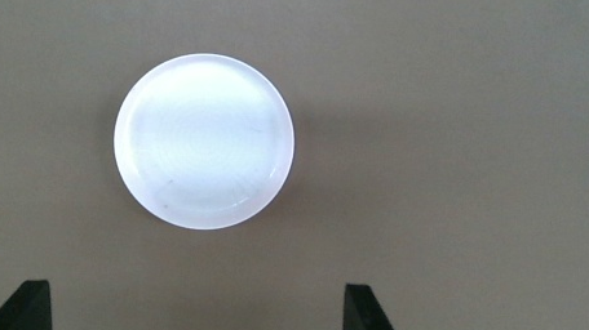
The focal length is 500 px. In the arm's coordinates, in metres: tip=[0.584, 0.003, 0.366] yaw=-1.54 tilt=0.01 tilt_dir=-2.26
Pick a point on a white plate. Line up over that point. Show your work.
White plate: pixel (203, 137)
Going straight down, the gripper lands at: (217, 128)
Gap right in the picture ~ -0.015 m
Gap up in the picture ~ -0.010 m
Picture right, in the arm's axes = (cos(yaw), sin(yaw)) = (cos(-1.54), sin(-1.54)) = (0.031, -1.000)
Picture up, in the arm's axes = (-sin(yaw), cos(yaw)) = (1.000, 0.031)
Move = gap right * picture right + gap up * picture up = -0.015 * (0.031, -1.000) + (-0.010) * (1.000, 0.031) = (-0.010, 0.015) m
Target = tip + move = (0.584, 0.003) + (-0.010, 0.015) = (0.574, 0.018) m
Distance to move = sqrt((-0.010)**2 + 0.015**2) = 0.018 m
Lined up before moving (within 0.02 m)? 0.018 < 0.02, so yes
